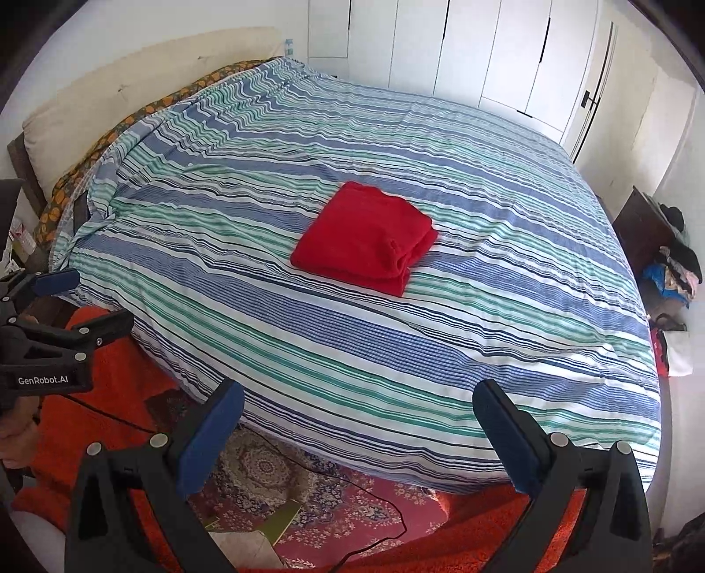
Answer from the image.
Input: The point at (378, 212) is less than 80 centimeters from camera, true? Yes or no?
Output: Yes
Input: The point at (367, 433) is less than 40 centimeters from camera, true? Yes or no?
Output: Yes
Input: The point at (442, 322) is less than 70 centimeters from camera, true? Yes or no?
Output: Yes
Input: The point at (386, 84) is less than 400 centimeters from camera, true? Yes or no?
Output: Yes
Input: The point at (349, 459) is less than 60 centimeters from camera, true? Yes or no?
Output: Yes
